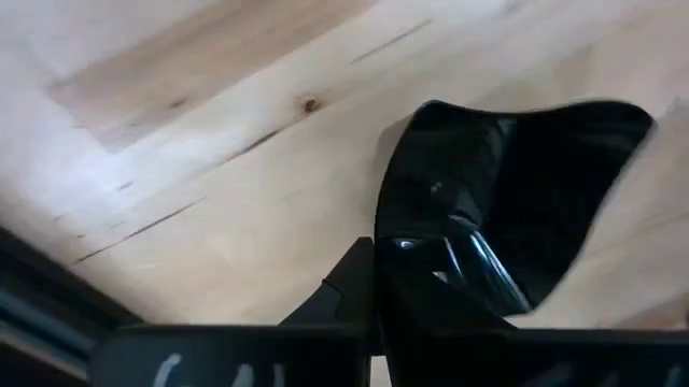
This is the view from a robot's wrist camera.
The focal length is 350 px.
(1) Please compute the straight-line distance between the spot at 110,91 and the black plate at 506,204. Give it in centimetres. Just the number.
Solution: 13.5
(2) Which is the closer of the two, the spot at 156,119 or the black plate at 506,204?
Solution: spot at 156,119
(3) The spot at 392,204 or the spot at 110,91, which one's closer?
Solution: spot at 110,91
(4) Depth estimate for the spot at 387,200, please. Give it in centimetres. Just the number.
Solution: 12.3
